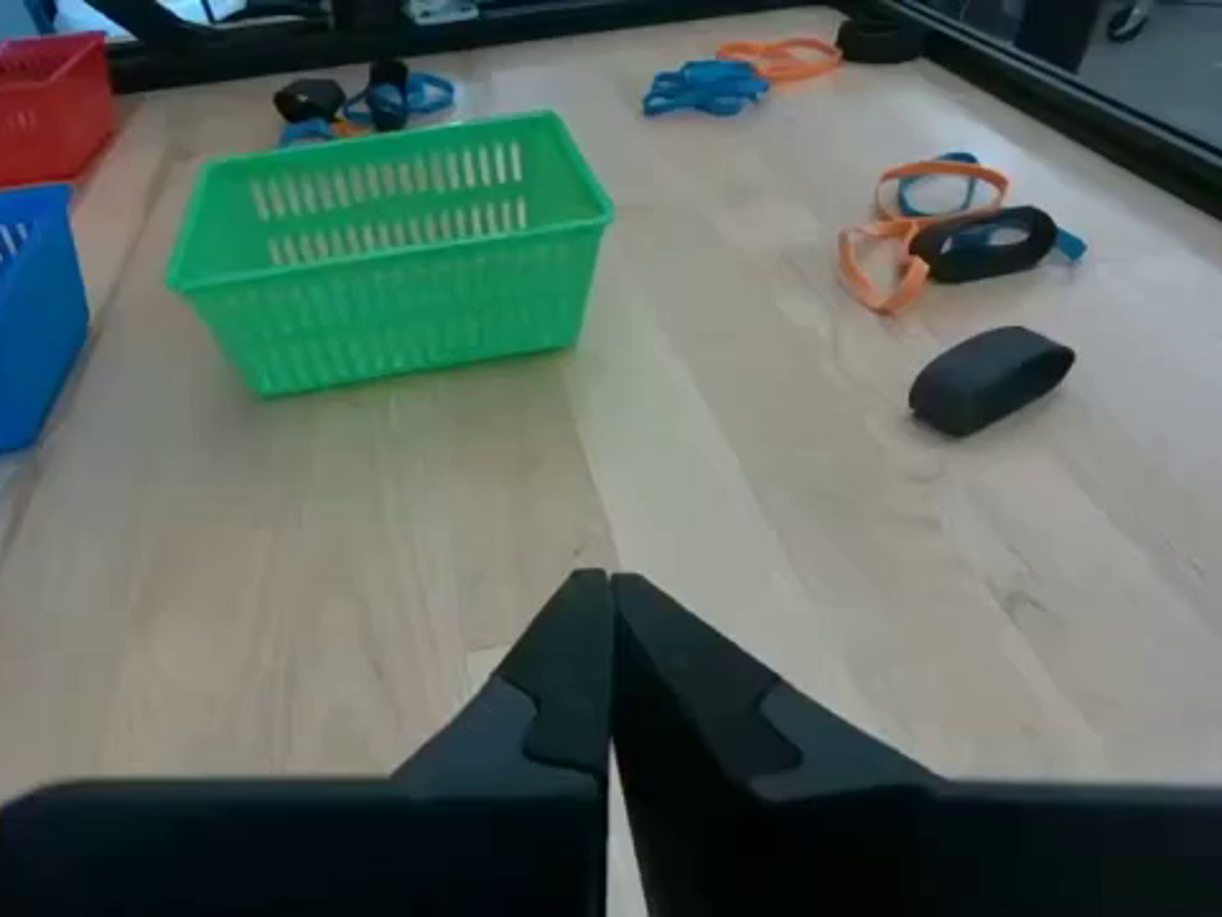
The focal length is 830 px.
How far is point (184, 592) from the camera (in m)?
0.243
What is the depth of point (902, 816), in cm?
3.9
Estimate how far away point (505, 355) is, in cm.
31.4
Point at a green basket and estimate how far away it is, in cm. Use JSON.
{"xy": [370, 220], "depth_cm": 36.4}
